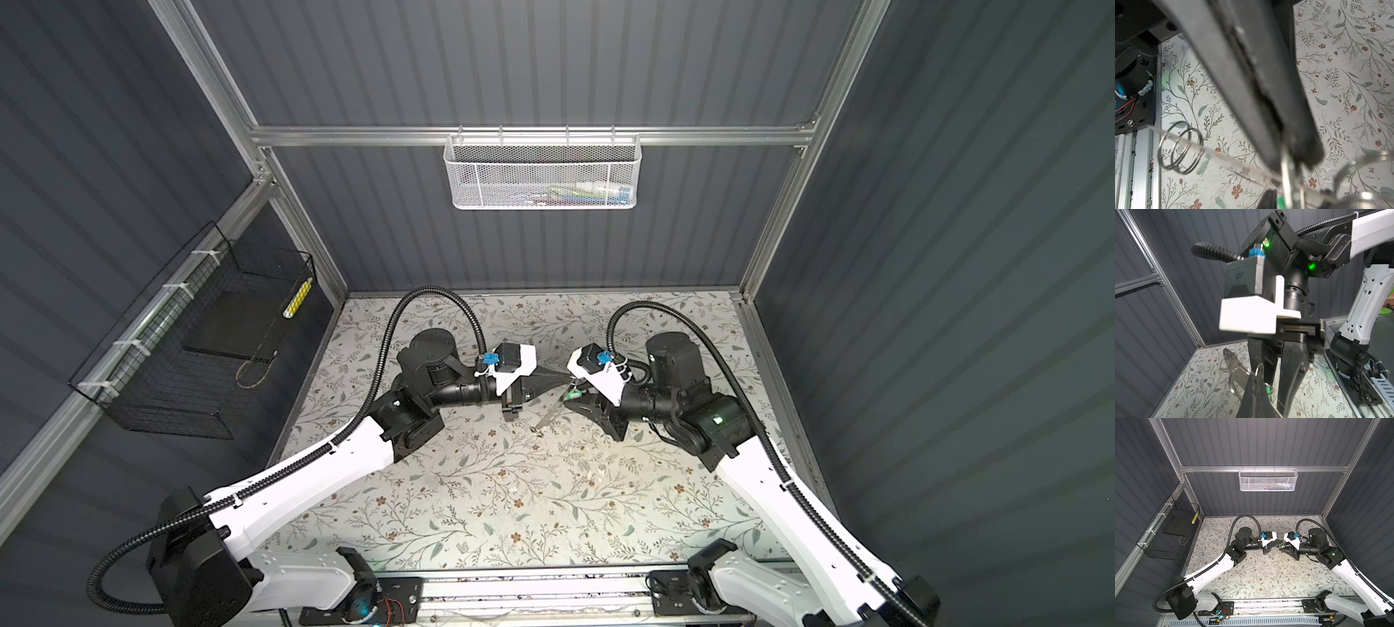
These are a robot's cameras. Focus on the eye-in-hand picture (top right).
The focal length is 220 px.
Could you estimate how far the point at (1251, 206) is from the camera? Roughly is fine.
0.38 m.

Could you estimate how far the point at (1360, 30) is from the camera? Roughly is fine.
0.53 m.

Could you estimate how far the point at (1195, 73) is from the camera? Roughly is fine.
0.54 m.

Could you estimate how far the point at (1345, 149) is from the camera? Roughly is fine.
0.39 m.

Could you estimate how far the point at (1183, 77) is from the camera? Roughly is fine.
0.54 m.

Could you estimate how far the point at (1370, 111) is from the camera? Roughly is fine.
0.42 m.

